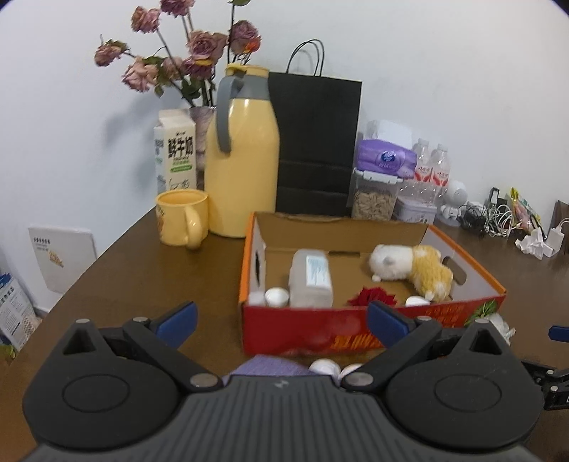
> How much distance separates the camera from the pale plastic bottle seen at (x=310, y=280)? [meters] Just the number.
0.264
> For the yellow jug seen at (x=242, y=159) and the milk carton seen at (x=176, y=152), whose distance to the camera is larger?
milk carton
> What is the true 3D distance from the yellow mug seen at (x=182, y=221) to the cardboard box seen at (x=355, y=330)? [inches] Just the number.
12.4
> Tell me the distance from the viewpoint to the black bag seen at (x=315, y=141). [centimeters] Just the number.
55.1
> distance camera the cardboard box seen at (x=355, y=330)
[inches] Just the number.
9.2
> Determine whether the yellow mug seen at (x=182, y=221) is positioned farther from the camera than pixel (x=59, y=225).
No.
